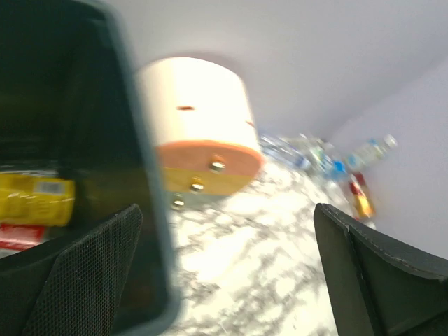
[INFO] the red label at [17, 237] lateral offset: Left by 28.8 centimeters.
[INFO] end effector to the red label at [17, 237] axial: 10.8 centimeters.
